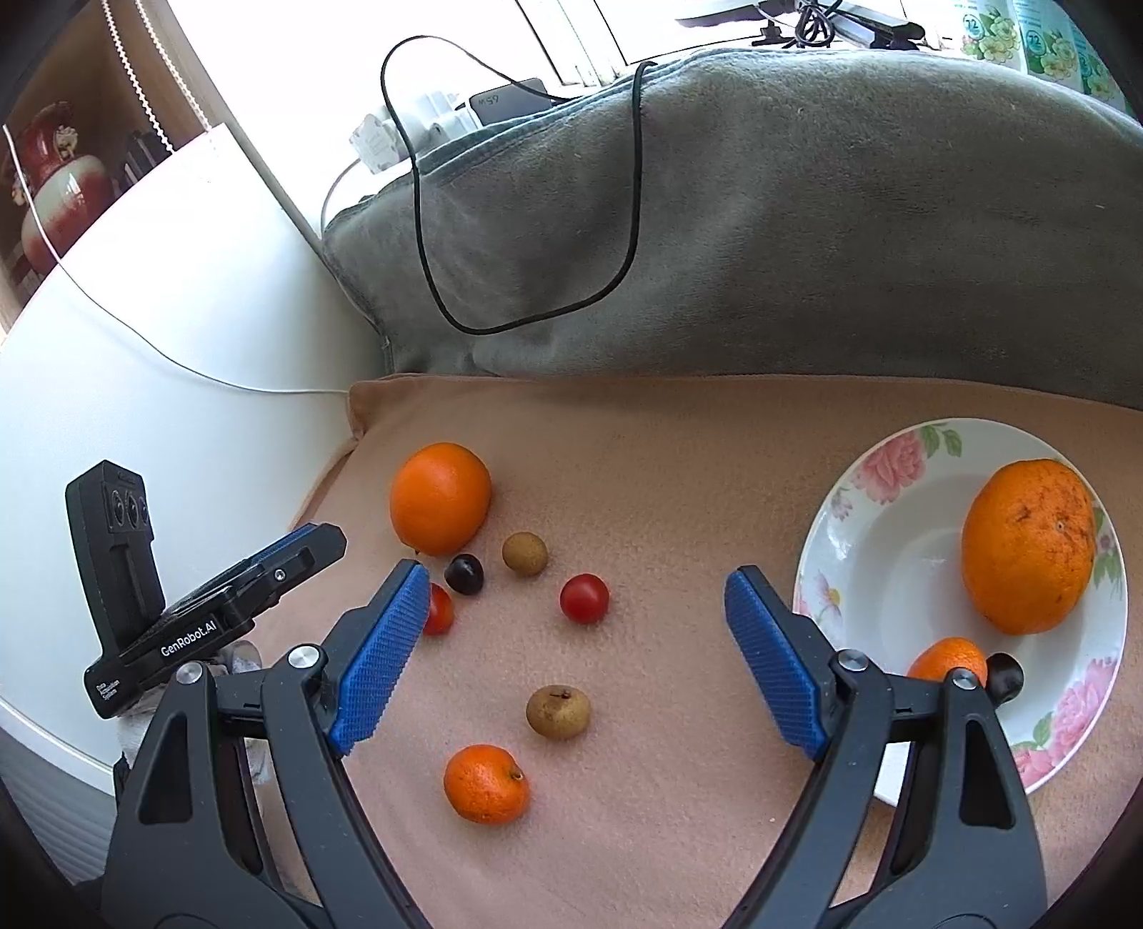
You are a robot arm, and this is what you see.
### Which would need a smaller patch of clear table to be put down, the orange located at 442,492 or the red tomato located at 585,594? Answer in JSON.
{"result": "the red tomato"}

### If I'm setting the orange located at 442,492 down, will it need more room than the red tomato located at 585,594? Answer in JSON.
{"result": "yes"}

